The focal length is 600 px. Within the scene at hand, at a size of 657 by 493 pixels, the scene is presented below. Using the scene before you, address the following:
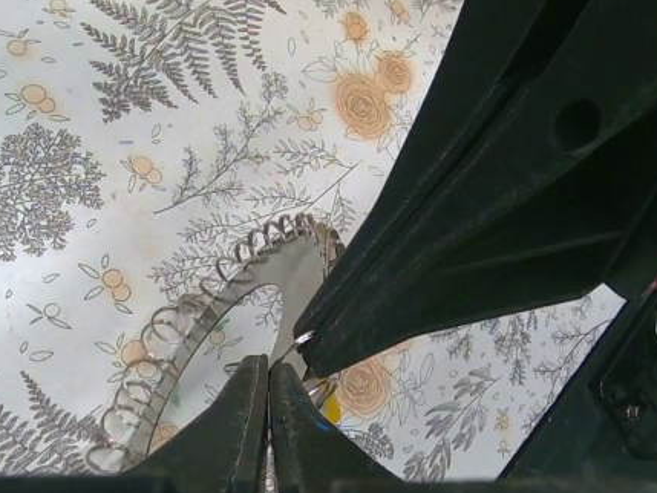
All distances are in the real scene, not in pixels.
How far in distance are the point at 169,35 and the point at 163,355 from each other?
17.3 centimetres

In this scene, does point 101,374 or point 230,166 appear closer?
point 101,374

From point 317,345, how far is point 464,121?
0.060m

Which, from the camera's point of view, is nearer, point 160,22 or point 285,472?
point 285,472

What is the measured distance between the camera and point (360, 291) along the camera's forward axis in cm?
14.0

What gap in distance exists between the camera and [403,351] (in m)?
0.356

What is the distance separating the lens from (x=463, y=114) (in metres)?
0.130

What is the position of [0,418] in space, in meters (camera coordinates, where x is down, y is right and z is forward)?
(0.072, -0.137, 0.235)

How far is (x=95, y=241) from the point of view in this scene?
277mm

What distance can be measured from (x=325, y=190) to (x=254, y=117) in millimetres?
58

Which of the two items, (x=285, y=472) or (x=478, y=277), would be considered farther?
(x=478, y=277)

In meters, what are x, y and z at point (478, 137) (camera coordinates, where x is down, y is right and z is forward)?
(-0.022, 0.031, 0.130)

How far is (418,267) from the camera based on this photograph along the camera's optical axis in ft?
0.441

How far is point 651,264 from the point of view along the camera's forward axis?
0.151 metres

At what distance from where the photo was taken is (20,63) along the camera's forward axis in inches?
11.06

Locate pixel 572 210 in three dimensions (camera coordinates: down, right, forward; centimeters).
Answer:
(-0.8, 5.7, 14.7)

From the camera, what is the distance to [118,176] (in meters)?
0.292

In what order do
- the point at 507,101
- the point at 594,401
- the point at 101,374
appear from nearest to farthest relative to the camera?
the point at 507,101 < the point at 101,374 < the point at 594,401

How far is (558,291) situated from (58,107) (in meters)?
0.240

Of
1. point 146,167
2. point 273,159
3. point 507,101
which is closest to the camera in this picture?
point 507,101

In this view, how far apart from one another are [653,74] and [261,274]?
0.751ft

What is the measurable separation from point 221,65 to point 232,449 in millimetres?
292

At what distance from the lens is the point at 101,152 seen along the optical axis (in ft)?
0.954
